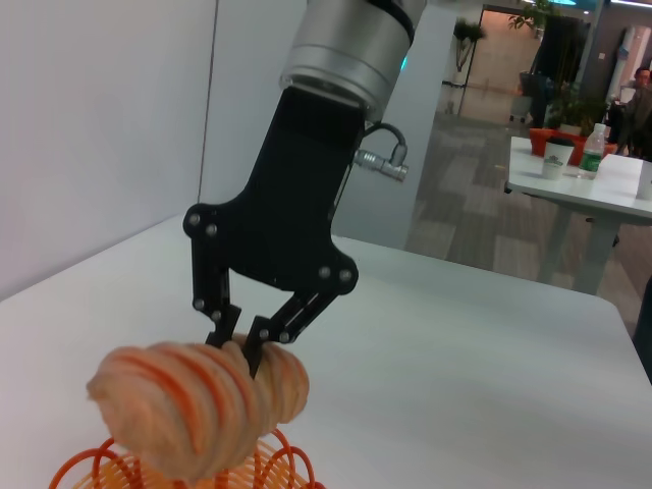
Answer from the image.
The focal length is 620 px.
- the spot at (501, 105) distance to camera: 4.829 metres.
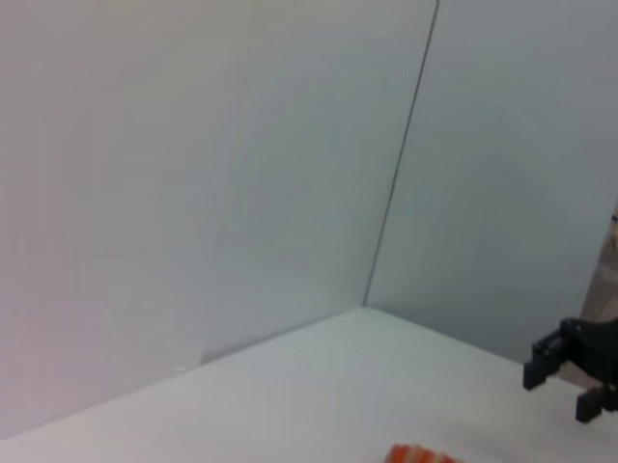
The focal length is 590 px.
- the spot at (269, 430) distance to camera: 0.529 metres.
